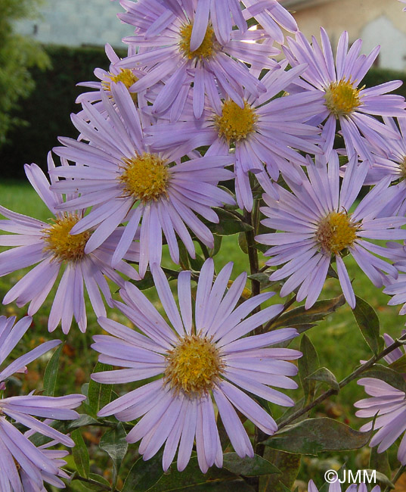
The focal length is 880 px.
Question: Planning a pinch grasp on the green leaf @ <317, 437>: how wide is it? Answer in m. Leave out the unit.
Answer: 0.007

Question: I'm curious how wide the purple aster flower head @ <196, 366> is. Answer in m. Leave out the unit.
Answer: 0.040

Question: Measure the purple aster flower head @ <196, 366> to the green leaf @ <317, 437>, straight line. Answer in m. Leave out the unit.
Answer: 0.032

